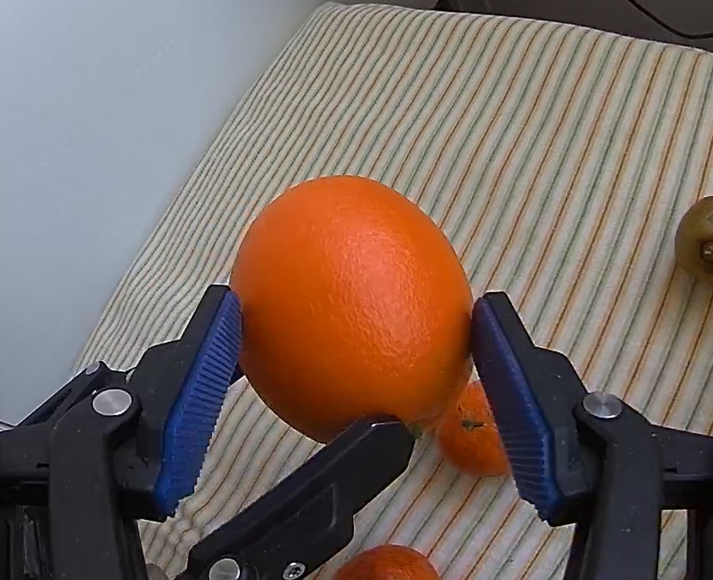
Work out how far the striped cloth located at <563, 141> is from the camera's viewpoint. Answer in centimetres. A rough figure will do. 22 centimetres
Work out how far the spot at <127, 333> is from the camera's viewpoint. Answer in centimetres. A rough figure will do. 34 centimetres
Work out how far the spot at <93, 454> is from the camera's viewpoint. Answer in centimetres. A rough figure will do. 7 centimetres
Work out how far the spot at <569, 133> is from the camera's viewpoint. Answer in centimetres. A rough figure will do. 22 centimetres
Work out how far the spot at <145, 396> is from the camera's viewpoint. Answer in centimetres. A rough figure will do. 8 centimetres
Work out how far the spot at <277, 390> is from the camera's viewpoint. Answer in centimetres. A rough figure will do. 12 centimetres
